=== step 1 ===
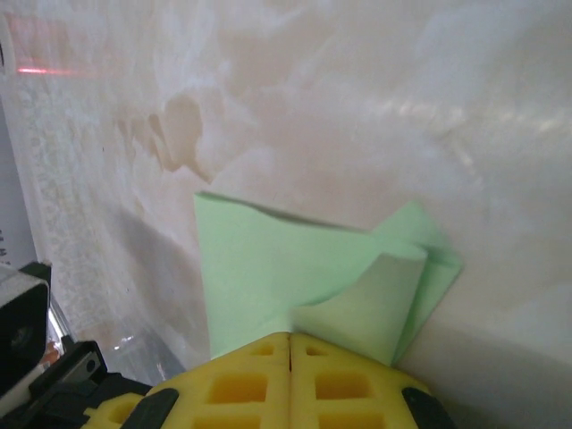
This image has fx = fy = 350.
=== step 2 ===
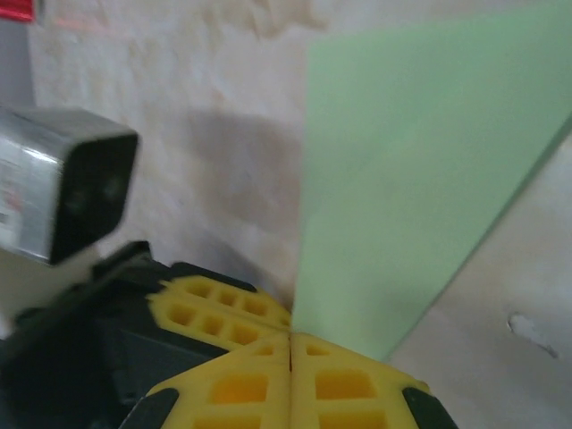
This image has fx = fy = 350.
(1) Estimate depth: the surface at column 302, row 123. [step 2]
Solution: 13.0 cm, roughly.
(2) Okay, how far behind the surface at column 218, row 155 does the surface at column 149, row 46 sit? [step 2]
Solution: by 3.8 cm
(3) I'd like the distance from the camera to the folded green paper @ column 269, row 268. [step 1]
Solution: It's about 9.7 cm away.
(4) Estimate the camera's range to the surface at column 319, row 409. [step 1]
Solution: It's 5.8 cm away.
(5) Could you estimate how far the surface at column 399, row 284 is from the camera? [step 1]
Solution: It's 6.7 cm away.
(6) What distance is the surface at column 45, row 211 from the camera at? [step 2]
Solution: Estimated at 10.3 cm.
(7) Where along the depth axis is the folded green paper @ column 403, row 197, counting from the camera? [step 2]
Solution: Its depth is about 10.4 cm.
